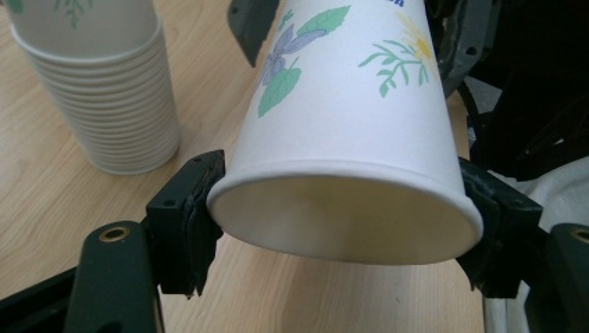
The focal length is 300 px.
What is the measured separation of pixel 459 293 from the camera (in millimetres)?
221

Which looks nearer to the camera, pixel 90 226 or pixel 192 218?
pixel 192 218

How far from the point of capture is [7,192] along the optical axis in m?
0.204

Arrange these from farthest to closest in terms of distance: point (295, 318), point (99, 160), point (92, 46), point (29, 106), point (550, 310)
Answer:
point (29, 106) > point (99, 160) > point (295, 318) > point (92, 46) > point (550, 310)

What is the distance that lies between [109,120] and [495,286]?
0.204 m

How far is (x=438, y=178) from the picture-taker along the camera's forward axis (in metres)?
0.060

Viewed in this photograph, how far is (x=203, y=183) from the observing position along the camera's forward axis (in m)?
0.084

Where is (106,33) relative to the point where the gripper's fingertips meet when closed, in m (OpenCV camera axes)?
(-0.102, -0.067, 0.035)

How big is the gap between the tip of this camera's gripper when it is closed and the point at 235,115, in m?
0.191

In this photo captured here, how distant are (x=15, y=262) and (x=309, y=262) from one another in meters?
0.181

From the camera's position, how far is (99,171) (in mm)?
225

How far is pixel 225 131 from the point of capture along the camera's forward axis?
27.0 centimetres

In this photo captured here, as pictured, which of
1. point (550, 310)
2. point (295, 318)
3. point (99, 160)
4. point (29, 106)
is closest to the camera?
point (550, 310)

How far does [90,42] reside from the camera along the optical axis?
14.6cm

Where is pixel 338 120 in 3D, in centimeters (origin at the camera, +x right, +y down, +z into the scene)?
(0.9, -0.9, 6.0)

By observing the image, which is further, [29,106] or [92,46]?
[29,106]

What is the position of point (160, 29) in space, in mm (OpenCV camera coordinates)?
(-80, -82, 179)

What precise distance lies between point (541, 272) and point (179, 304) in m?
0.181

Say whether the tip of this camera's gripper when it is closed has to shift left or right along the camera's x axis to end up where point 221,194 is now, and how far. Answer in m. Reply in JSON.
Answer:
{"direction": "left", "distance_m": 0.027}

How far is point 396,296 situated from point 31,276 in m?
0.232

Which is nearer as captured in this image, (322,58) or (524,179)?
(322,58)

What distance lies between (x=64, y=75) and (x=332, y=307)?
0.206 meters

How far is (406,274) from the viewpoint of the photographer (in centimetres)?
22.2

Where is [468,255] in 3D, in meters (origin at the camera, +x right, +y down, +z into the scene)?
(0.046, 0.024, 0.080)

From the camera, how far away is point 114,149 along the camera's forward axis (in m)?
0.204

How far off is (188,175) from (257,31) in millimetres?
85

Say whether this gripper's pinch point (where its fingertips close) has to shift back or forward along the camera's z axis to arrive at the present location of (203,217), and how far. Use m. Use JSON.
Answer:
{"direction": "back", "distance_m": 0.031}
